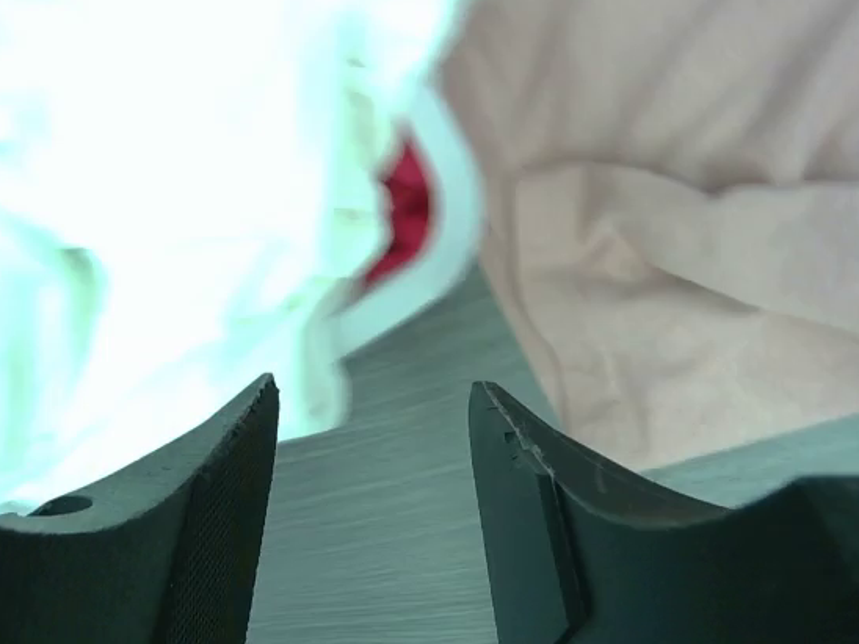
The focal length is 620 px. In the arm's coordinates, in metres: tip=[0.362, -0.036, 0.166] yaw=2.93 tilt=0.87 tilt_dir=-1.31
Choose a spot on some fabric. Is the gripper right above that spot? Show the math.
Fabric: pixel (670, 101)
Spot straight below the gripper: (543, 315)
Error right in the image ~ 0.051 m
Error up in the image ~ 0.093 m
Image right, in the arm's axes = (cos(yaw), sin(yaw)) = (cos(2.93), sin(2.93)) = (-0.978, 0.210)
Image up, in the arm's axes = (-sin(yaw), cos(yaw)) = (-0.210, -0.978)
Move = error right * image right + error up * image up = 0.051 * (-0.978, 0.210) + 0.093 * (-0.210, -0.978) = (-0.069, -0.080) m
Target = tip + move = (0.362, -0.036) + (-0.069, -0.080) = (0.293, -0.116) m
Distance to move = sqrt((-0.069)**2 + (-0.080)**2) = 0.106 m
Lined up (within 0.02 m)? 0.106 >= 0.02, so no
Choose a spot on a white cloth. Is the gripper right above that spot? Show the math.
White cloth: pixel (141, 127)
Spot straight below the gripper: (543, 315)
Error right in the image ~ -0.117 m
Error up in the image ~ 0.076 m
Image right, in the arm's axes = (cos(yaw), sin(yaw)) = (cos(2.93), sin(2.93)) = (-0.978, 0.210)
Image up, in the arm's axes = (-sin(yaw), cos(yaw)) = (-0.210, -0.978)
Move = error right * image right + error up * image up = -0.117 * (-0.978, 0.210) + 0.076 * (-0.210, -0.978) = (0.098, -0.099) m
Target = tip + move = (0.362, -0.036) + (0.098, -0.099) = (0.460, -0.135) m
Distance to move = sqrt(0.098**2 + (-0.099)**2) = 0.139 m
Lined up (within 0.02 m)? 0.139 >= 0.02, so no
